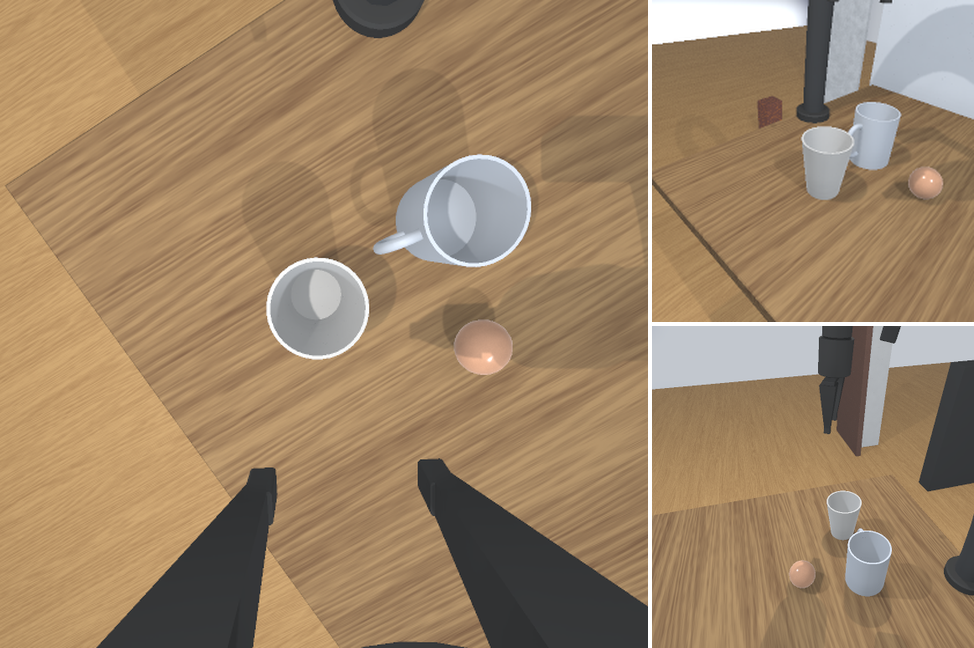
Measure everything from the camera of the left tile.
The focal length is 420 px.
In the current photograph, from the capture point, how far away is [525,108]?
1.391 feet

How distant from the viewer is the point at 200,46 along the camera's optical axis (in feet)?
3.662

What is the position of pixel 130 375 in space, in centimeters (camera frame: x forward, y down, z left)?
(127.5, 15.5, 58.2)

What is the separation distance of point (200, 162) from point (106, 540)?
1410 mm

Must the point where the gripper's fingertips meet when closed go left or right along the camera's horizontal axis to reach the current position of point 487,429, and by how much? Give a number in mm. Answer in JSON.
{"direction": "right", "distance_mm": 179}

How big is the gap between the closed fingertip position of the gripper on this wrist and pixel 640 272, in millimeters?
460

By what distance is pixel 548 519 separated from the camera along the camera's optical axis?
0.512m

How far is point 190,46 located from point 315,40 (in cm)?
91.1

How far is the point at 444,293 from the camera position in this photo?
1.496 ft

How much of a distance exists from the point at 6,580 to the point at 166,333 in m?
1.521

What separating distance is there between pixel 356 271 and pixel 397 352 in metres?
0.100

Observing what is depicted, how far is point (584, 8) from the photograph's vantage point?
409 mm

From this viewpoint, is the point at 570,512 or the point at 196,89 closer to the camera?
the point at 196,89

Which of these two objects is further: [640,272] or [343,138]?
[640,272]

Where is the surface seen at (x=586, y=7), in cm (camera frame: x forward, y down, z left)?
(40.9, -30.4, -25.2)

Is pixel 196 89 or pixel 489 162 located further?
pixel 196 89

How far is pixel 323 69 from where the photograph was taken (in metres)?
0.411

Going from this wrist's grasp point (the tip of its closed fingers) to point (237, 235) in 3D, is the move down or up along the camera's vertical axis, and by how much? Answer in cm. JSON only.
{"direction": "up", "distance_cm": 15.0}

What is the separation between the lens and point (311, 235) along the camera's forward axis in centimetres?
44.0

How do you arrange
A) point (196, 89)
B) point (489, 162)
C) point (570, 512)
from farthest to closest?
point (570, 512) > point (196, 89) > point (489, 162)

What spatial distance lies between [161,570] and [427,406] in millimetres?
1341

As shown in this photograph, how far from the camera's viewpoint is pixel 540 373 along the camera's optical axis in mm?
476

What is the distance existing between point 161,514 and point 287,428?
1121 mm

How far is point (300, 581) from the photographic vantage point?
1.692 feet

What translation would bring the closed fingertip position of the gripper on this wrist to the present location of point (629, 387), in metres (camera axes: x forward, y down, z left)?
(0.320, 0.014, -0.338)

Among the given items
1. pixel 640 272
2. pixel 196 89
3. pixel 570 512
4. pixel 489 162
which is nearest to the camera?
pixel 489 162

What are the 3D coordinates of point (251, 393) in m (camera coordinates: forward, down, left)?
(0.470, 0.077, 0.080)
